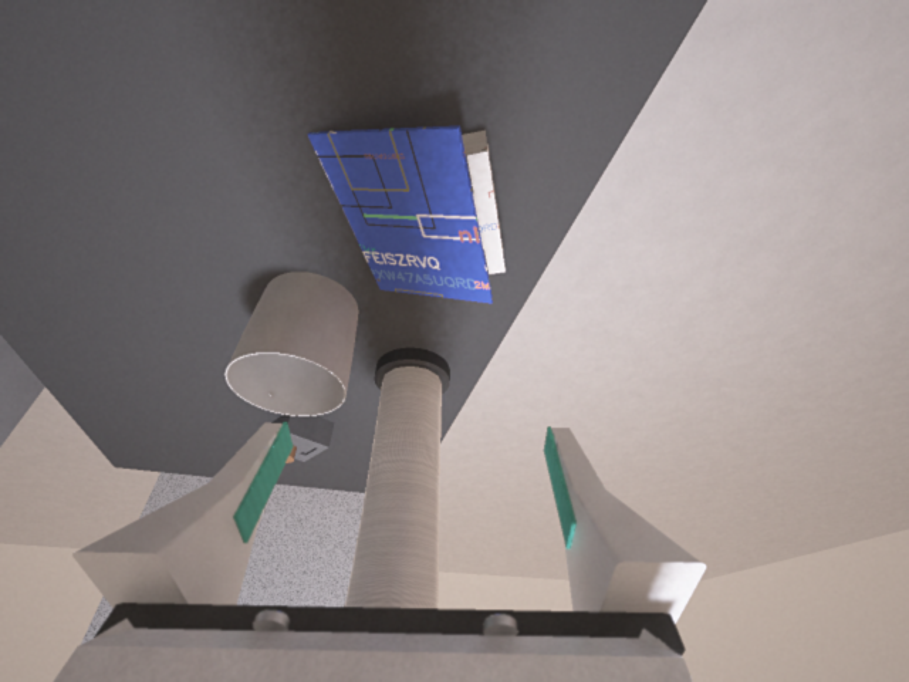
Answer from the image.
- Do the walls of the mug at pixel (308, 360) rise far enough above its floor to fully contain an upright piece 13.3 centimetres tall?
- no
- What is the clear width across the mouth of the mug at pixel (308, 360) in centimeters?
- 9.7 centimetres
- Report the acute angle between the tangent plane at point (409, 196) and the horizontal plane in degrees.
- 20 deg
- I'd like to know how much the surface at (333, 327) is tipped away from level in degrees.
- 88 deg
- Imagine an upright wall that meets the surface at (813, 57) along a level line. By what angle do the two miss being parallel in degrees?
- 90 deg
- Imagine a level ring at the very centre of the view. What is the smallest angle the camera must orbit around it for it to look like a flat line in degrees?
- 39 deg
